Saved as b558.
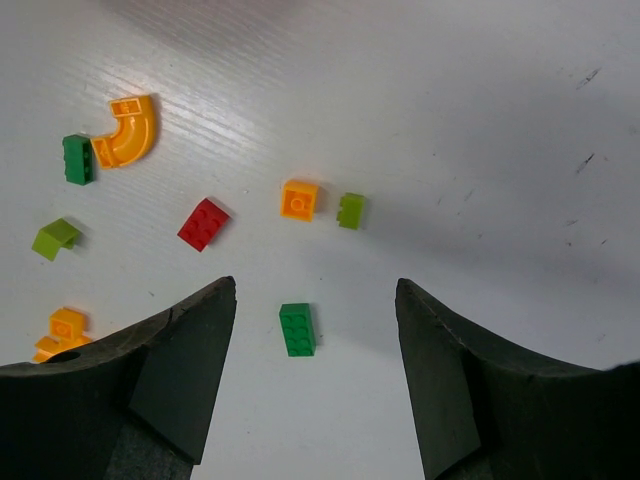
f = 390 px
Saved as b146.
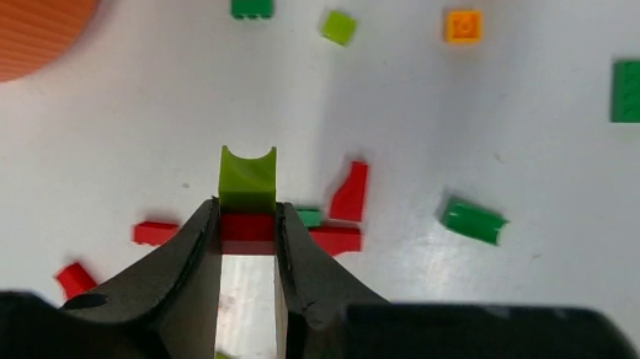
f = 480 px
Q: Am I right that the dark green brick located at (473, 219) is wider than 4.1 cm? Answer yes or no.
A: no
